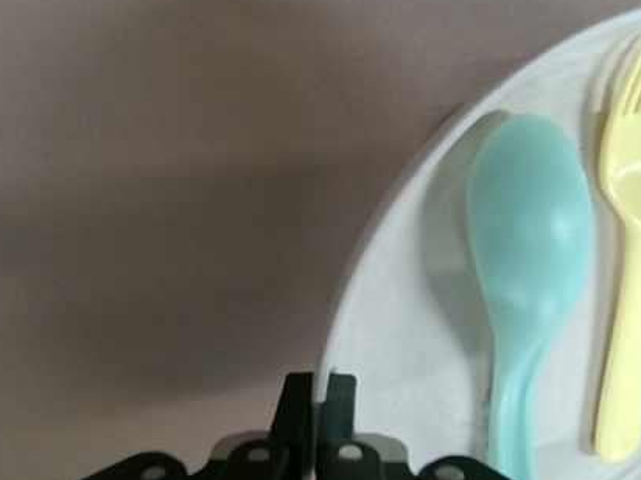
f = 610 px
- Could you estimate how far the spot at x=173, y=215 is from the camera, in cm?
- 28.5cm
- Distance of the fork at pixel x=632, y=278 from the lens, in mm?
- 180mm
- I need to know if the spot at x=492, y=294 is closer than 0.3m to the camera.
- yes
